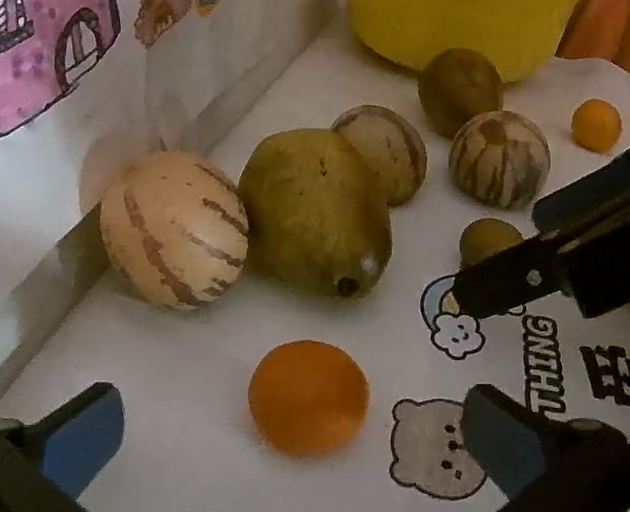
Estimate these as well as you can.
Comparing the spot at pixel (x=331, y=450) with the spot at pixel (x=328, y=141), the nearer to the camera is the spot at pixel (x=331, y=450).
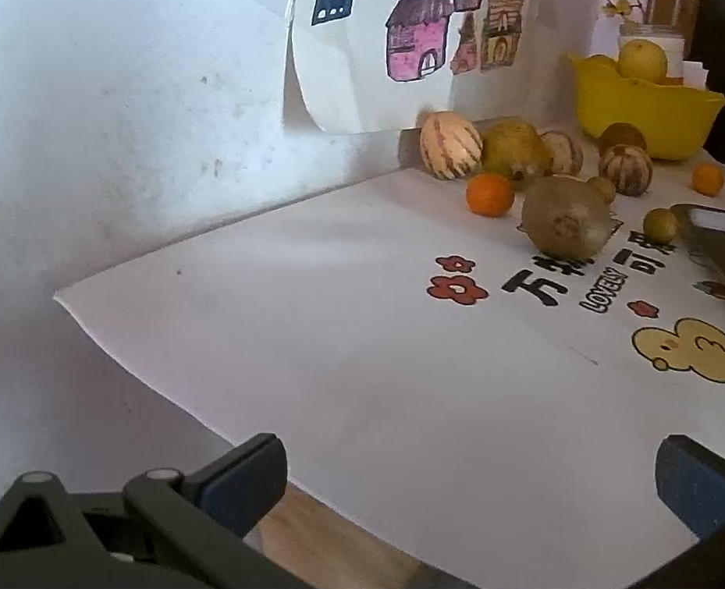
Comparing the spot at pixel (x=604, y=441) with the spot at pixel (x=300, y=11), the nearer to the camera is the spot at pixel (x=604, y=441).
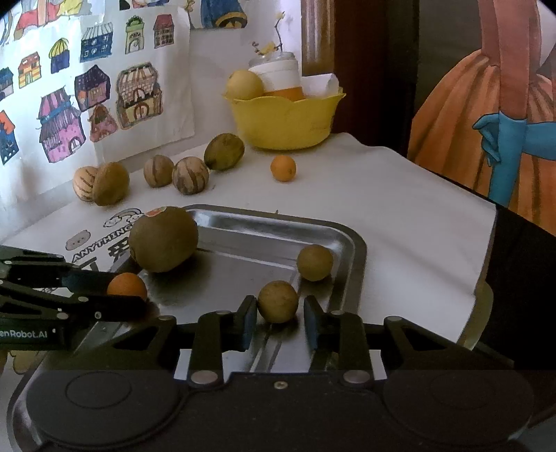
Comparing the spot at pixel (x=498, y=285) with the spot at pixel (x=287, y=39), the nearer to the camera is the spot at pixel (x=287, y=39).
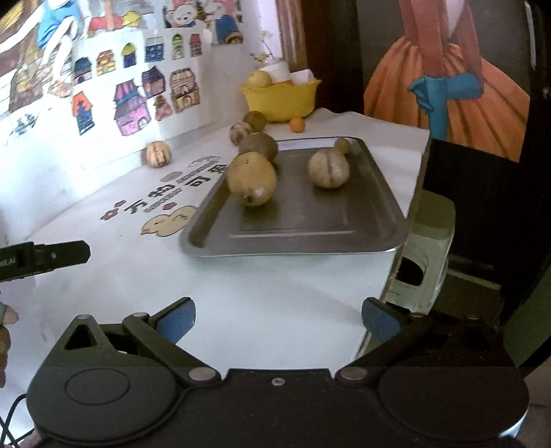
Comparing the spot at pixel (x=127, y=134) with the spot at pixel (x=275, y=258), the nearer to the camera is the spot at pixel (x=275, y=258).
